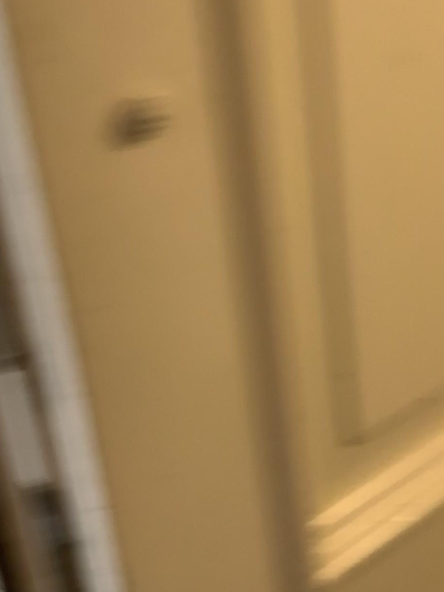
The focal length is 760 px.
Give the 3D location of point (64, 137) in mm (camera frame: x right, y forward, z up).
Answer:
(-78, 380, 78)

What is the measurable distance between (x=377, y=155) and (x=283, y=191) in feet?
0.50

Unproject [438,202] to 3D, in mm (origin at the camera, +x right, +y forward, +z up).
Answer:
(165, 581, 71)

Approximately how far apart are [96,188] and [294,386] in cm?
18

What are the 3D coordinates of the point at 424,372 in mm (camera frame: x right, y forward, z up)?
(171, 642, -64)

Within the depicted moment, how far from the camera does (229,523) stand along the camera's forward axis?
48 cm

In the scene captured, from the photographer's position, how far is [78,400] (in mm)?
438

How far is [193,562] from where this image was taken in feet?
1.55

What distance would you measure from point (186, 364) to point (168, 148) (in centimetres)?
13

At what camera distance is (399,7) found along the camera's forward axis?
0.58 metres

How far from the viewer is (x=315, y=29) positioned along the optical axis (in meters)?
0.50

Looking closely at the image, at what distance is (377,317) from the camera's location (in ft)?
2.20

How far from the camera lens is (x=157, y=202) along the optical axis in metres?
0.43

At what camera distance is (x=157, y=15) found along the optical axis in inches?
15.5

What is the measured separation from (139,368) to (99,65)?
164 mm

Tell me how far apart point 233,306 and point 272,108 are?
0.43ft

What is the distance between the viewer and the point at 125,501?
454 mm

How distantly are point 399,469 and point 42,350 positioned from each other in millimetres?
347
